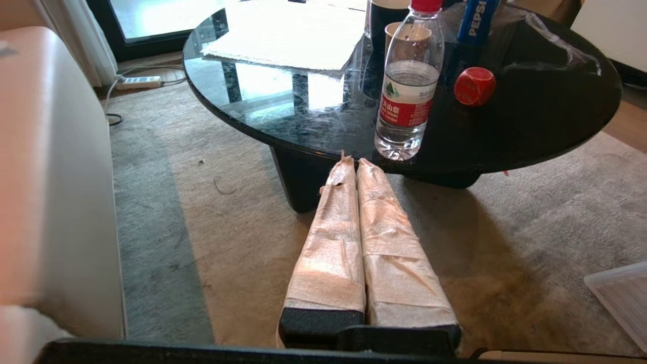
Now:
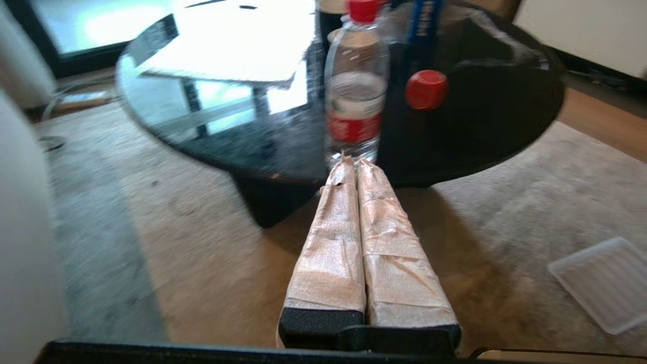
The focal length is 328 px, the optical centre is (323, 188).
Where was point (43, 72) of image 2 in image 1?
[108, 55]
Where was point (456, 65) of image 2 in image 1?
[504, 68]
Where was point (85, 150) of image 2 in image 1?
[140, 128]
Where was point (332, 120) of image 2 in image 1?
[386, 104]
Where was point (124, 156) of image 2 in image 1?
[174, 136]
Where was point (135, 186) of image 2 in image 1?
[182, 164]
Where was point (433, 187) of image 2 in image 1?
[469, 189]
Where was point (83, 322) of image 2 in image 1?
[131, 280]
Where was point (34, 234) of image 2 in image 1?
[100, 194]
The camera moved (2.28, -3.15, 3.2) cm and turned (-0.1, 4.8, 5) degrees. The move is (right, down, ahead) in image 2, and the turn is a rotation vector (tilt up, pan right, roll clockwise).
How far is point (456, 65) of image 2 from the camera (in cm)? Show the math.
Match in image 1: (504, 68)
Lens distortion: small
With the camera's turn undone = (504, 68) rotated by (0.1, -4.8, -5) degrees = (459, 59)
Disparity in y = 59 - 65 = -6 px, too small to triangulate
Depth ≈ 67.5 cm
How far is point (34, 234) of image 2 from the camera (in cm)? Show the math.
Match in image 1: (100, 194)
Lens distortion: small
With the camera's turn undone = (100, 194) rotated by (0.1, -4.8, -5) degrees = (59, 216)
Disparity in x = 59 - 34 = 25 px
Pixels from centre = 59 - 323 = -264 px
Depth = (focal length × move right - pixels from centre × move ahead) / disparity = (328 × 2.28 - (-264) × 3.2) / 25 = (747.84 - (-844.8)) / 25 = 1592.64 / 25 = 63.7 cm
